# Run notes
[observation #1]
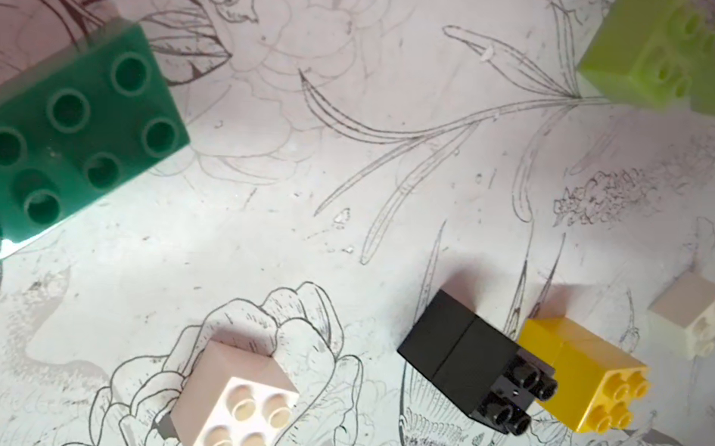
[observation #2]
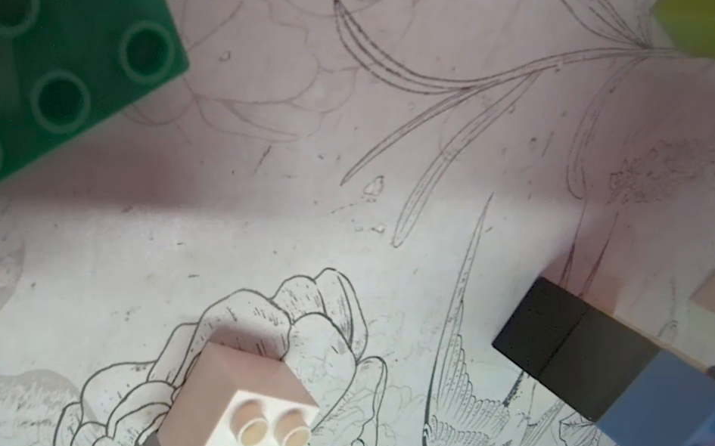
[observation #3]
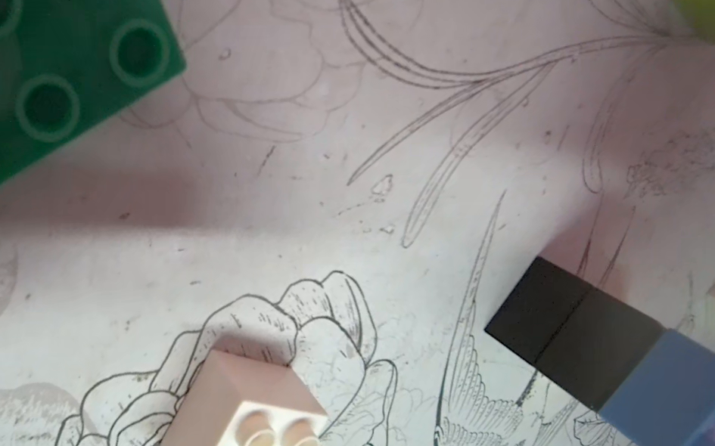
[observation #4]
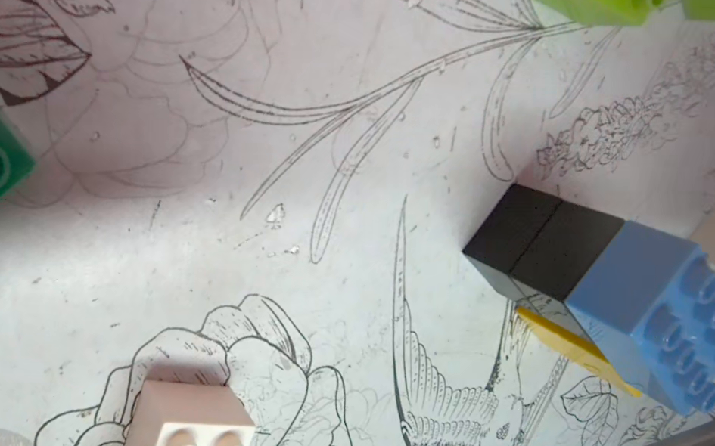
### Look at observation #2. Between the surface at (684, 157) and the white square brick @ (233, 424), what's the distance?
Straight-line distance, the surface at (684, 157) to the white square brick @ (233, 424): 214 mm.

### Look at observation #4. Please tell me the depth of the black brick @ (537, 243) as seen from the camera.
Seen from the camera, the black brick @ (537, 243) lies at a depth of 204 mm.

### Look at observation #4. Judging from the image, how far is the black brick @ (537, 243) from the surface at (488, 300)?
From the black brick @ (537, 243) to the surface at (488, 300) it is 41 mm.

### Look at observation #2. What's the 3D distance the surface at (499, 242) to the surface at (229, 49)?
The actual distance between the surface at (499, 242) and the surface at (229, 49) is close to 127 mm.

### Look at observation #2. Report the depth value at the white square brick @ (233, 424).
The white square brick @ (233, 424) appears at a camera distance of 129 mm.

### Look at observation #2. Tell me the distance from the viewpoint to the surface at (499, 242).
The surface at (499, 242) has a depth from the camera of 203 mm.

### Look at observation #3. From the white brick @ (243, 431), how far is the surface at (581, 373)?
Measured in 3D, the distance from the white brick @ (243, 431) to the surface at (581, 373) is 120 mm.

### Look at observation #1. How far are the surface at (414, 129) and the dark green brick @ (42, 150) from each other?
From the surface at (414, 129) to the dark green brick @ (42, 150) it is 130 mm.

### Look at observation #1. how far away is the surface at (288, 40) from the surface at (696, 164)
The segment joining the surface at (696, 164) and the surface at (288, 40) has a length of 246 mm.

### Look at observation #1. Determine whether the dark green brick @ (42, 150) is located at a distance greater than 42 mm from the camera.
yes

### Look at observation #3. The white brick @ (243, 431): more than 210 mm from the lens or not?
no

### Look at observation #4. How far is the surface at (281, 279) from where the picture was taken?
Seen from the camera, the surface at (281, 279) lies at a depth of 168 mm.

